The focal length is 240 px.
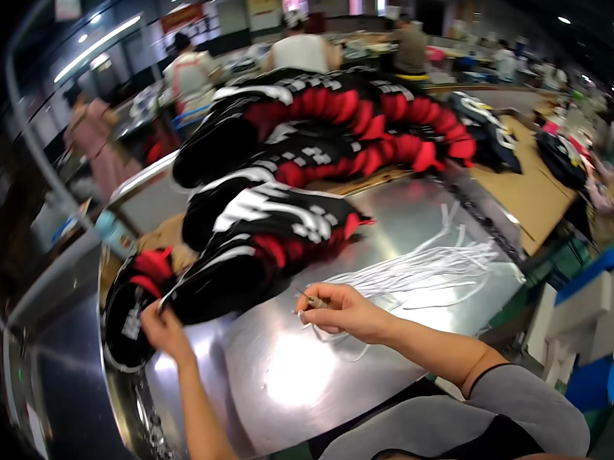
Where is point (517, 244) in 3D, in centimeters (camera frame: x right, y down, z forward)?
(55.9, 3.2, 46.9)

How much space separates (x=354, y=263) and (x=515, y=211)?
0.57 m

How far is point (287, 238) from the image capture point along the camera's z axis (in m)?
0.49

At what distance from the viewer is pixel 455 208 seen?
0.61m

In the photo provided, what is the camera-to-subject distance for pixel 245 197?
49.3cm

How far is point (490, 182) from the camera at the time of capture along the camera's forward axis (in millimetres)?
659

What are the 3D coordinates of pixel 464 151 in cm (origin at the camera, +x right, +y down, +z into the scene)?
(48.8, -25.8, 61.9)

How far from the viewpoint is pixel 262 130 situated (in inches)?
22.70

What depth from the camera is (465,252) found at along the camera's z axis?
522 mm

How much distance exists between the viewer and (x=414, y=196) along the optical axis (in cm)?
75.5

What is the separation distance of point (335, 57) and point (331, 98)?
1.47 metres

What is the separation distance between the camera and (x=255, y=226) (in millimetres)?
464

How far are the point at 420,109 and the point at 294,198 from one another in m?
0.49

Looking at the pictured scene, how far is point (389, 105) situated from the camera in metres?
0.59

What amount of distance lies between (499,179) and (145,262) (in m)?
1.12

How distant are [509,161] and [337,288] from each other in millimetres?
839

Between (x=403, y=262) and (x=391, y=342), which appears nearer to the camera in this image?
(x=391, y=342)

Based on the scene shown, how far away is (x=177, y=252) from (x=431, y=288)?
0.65 metres

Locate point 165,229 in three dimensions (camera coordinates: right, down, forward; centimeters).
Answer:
(-46.2, -0.7, 69.5)
